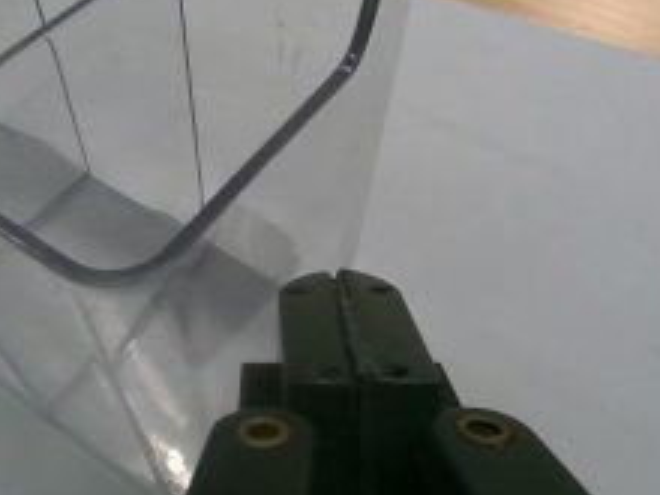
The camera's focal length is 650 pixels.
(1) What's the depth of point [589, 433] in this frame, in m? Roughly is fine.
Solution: around 0.15 m
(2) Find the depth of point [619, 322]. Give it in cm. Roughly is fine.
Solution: around 17 cm
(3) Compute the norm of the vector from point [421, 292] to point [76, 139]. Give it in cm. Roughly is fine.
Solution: around 11 cm
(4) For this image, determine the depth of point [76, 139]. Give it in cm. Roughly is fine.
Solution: around 19 cm
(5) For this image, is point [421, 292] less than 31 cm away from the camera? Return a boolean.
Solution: true
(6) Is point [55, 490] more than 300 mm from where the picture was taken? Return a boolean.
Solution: false
